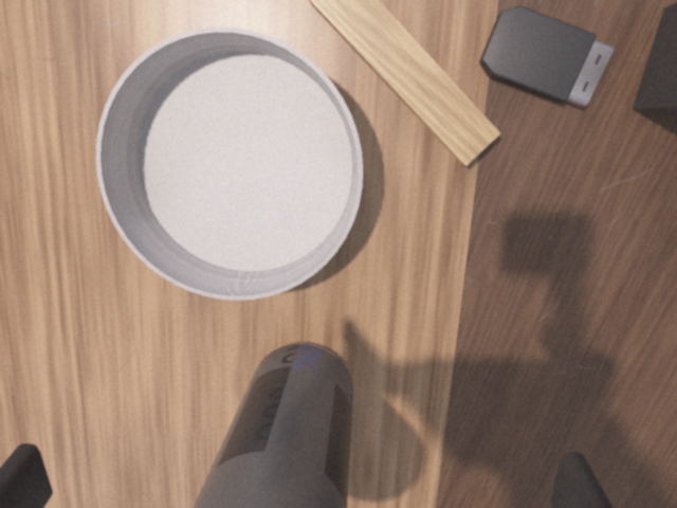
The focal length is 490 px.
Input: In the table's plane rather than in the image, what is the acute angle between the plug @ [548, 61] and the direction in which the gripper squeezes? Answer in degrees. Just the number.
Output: 19
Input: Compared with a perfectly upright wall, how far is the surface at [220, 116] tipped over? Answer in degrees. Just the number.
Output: 90
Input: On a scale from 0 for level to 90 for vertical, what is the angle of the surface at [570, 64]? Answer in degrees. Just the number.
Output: 0
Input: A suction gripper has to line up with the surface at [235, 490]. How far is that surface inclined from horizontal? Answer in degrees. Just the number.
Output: 90
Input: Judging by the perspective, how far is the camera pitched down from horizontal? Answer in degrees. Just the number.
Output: 75
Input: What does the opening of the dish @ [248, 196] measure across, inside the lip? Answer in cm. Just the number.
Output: 10.5
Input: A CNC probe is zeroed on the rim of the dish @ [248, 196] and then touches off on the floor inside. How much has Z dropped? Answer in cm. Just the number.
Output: 2.7
